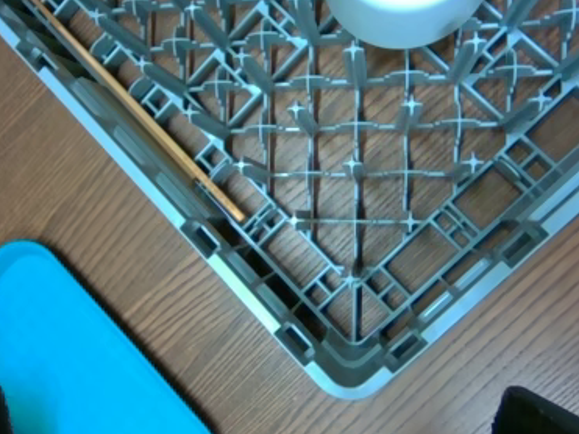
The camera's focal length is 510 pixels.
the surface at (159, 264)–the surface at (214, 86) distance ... 16.4 centimetres.
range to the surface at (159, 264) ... 45.2 centimetres.
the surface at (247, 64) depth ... 39.3 centimetres.
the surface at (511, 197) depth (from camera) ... 39.6 centimetres.
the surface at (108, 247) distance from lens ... 46.1 centimetres.
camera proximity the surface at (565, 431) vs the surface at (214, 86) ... The surface at (565, 431).
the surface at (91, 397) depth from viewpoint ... 46.1 centimetres.
